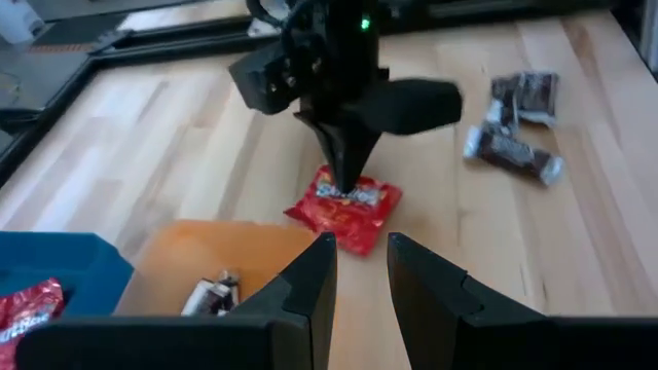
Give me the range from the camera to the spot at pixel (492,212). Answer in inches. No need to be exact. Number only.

10

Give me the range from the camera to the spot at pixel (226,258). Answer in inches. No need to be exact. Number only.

11

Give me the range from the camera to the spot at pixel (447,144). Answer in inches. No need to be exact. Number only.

12

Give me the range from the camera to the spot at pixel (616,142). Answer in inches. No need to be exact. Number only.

11

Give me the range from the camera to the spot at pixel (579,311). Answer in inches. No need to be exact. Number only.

8

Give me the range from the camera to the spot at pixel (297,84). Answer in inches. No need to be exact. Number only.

9

